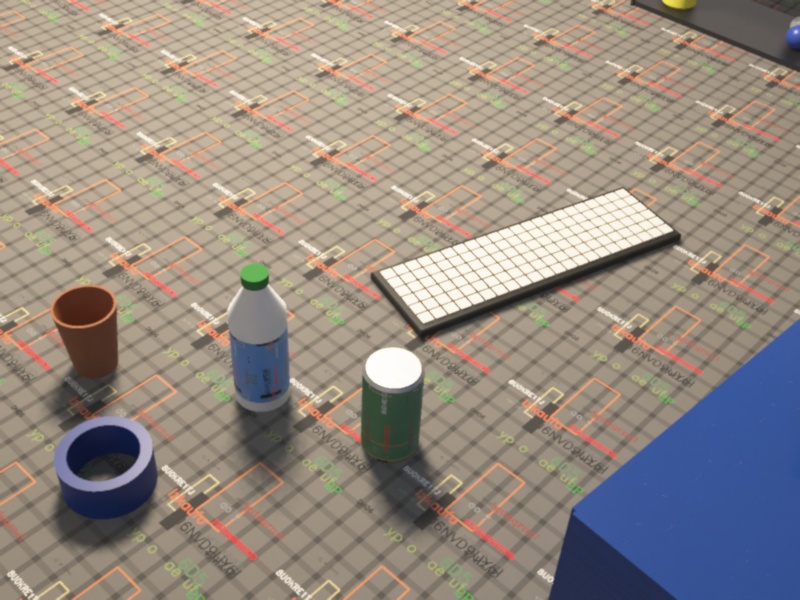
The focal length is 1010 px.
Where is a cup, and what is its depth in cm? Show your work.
Pixel: (92, 340)
Edges: (82, 285), (85, 377)
Size in pixels = √((85 − 82)² + (377 − 285)²) = 92 px
Physical size ≈ 10.9 cm
Distance = focal length × physical size ÷ size in pixels = 1010 × 10.9 ÷ 92 = 119.7 cm
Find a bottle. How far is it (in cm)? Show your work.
Pixel: (259, 342)
Edges: (230, 339), (287, 336)
Size in pixels = √((287 − 230)² + (339 − 336)²) = 57 px
Physical size ≈ 6.3 cm
Distance = focal length × physical size ÷ size in pixels = 1010 × 6.3 ÷ 57 = 111.6 cm
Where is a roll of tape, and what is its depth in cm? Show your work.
Pixel: (97, 445)
Edges: (93, 419), (120, 515)
Size in pixels = √((120 − 93)² + (515 − 419)²) = 100 px
Physical size ≈ 11.0 cm
Distance = focal length × physical size ÷ size in pixels = 1010 × 11.0 ÷ 100 = 111.1 cm
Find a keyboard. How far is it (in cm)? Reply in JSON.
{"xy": [521, 260], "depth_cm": 137.3}
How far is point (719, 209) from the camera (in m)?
1.509
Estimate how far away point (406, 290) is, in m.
1.318
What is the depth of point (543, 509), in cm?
108.9
